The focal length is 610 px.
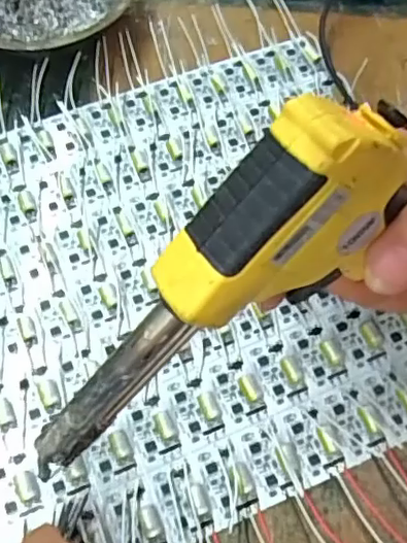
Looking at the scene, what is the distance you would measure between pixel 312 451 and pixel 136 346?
0.119 meters

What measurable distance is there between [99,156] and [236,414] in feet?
0.542

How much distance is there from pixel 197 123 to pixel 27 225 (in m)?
0.118

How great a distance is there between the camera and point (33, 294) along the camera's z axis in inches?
12.25

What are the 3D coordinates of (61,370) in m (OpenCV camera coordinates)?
(-0.071, 0.049, 0.297)

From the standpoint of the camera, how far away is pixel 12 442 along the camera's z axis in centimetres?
28.1

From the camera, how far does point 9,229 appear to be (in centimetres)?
32.6

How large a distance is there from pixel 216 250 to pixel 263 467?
13.6 centimetres

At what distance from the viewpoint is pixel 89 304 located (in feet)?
1.023

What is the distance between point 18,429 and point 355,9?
0.348 metres

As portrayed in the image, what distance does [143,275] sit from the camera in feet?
1.044

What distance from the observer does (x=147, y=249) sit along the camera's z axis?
0.327 m

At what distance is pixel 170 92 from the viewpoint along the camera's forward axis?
371mm

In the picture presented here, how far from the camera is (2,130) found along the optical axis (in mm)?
351

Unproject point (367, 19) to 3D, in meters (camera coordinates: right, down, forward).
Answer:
(0.110, -0.171, 0.412)

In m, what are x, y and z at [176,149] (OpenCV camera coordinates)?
(-0.016, -0.071, 0.347)

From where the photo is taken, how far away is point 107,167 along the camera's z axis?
34.6 cm

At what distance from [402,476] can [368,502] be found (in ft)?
0.068
